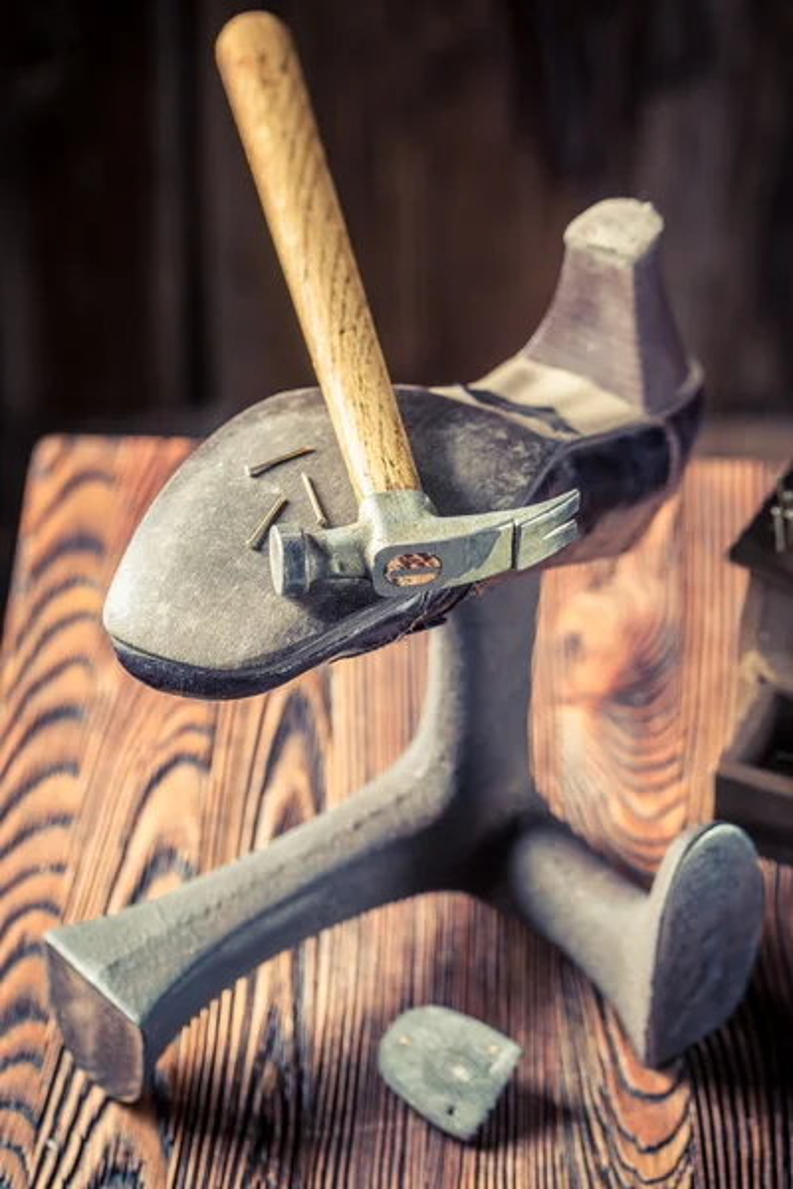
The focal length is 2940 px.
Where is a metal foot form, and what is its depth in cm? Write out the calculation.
Pixel: (421, 853)
Edges: (46, 948), (736, 829)
Span in pixels = sqrt((736 - 46)**2 + (948 - 829)**2) = 700 px
Real span ~ 26.7 cm
Distance = focal length * real span / span in pixels = 2940 * 26.7 / 700 = 112.1 cm
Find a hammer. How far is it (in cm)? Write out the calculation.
Pixel: (355, 361)
Edges: (232, 20), (435, 587)
Span in pixels = sqrt((435 - 232)**2 + (587 - 20)**2) = 602 px
Real span ~ 20.8 cm
Distance = focal length * real span / span in pixels = 2940 * 20.8 / 602 = 101.6 cm
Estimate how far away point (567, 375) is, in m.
1.14
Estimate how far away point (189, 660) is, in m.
0.98
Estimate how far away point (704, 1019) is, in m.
1.12
